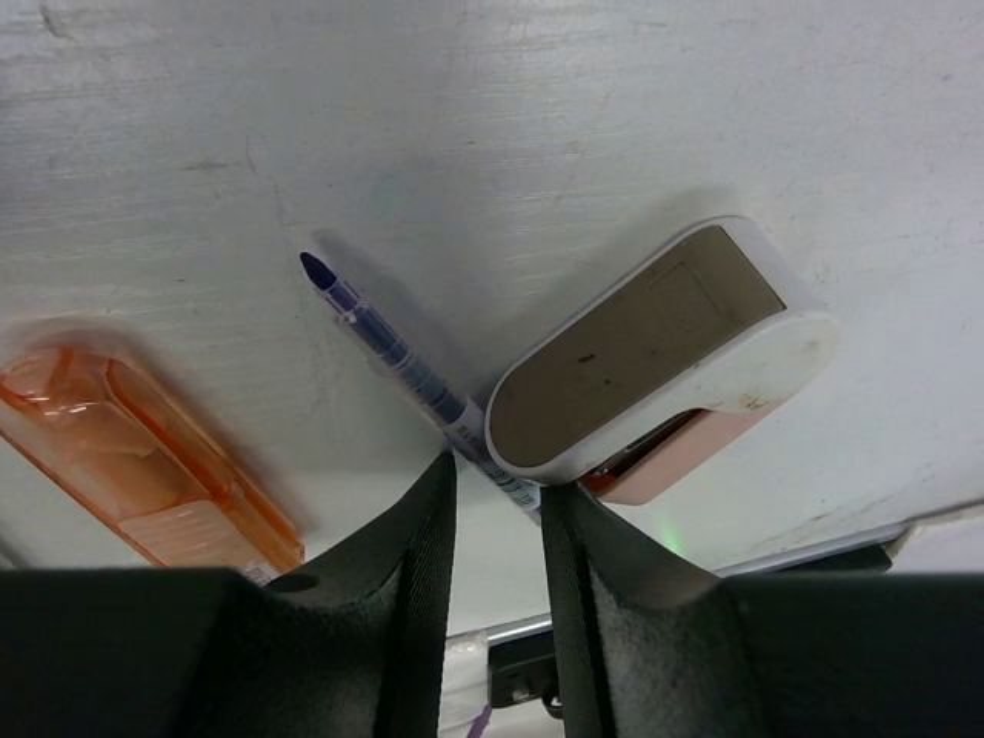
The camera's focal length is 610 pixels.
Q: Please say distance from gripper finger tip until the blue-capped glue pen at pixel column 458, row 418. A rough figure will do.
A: 3 centimetres
